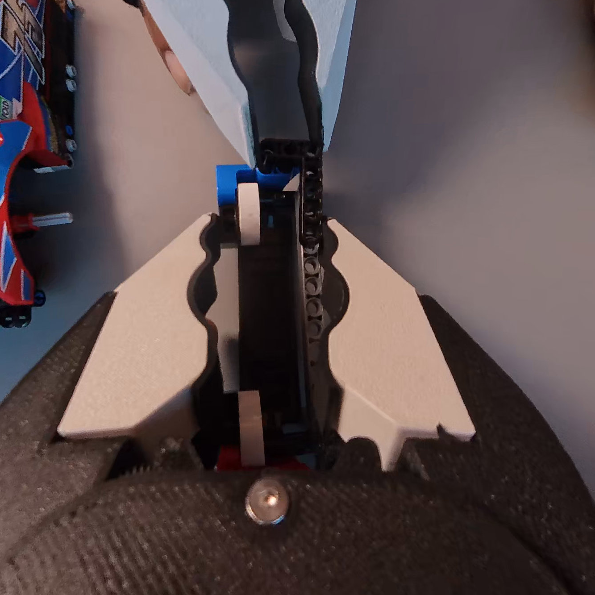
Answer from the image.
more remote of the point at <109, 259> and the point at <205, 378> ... The point at <109, 259>
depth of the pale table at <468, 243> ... 16.2 centimetres
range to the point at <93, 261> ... 15.7 centimetres
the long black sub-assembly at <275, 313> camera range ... 14.7 centimetres
